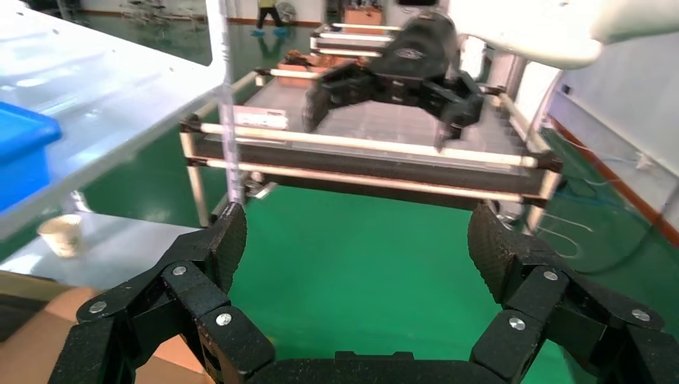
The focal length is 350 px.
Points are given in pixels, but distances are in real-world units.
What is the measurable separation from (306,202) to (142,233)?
444 mm

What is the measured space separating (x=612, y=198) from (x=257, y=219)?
2648 mm

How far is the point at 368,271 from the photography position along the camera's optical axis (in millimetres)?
636

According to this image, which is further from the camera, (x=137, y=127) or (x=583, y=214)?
(x=583, y=214)

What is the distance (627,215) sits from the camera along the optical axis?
7.345 ft

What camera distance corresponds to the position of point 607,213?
2251 millimetres

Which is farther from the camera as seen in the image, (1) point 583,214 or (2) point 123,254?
(1) point 583,214

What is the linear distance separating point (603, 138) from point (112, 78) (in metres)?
3.277

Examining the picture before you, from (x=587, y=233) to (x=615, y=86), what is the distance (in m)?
1.366

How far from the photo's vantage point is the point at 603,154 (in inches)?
106.83

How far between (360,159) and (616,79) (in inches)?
108.30

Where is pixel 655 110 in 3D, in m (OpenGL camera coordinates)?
(2.083, 0.566, -2.285)

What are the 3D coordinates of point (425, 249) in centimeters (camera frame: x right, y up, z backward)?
(16.9, -10.5, -69.1)

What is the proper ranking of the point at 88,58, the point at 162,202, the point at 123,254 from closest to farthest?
the point at 88,58 < the point at 123,254 < the point at 162,202

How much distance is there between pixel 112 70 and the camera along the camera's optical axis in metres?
0.592

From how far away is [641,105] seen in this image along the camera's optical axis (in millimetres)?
2399

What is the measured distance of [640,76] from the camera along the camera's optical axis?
2429 mm

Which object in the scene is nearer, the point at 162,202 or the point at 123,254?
the point at 123,254

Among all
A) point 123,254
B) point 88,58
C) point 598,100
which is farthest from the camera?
point 598,100

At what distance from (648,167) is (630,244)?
660 mm

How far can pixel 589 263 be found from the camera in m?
1.863

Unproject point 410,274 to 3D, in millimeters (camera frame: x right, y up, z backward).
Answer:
(127, -143, -634)

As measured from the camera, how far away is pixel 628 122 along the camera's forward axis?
8.184 feet
